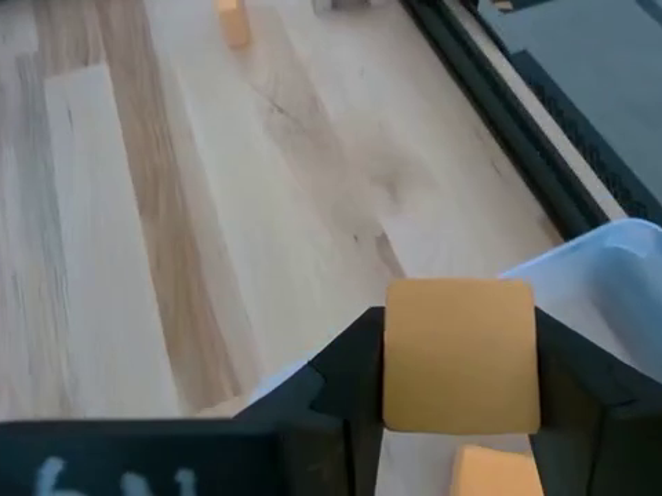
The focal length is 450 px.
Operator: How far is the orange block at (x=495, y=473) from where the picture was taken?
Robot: 7.1 inches.
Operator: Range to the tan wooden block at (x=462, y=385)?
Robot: 3.2 inches.
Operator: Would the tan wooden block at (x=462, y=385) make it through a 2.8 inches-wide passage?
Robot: Yes.
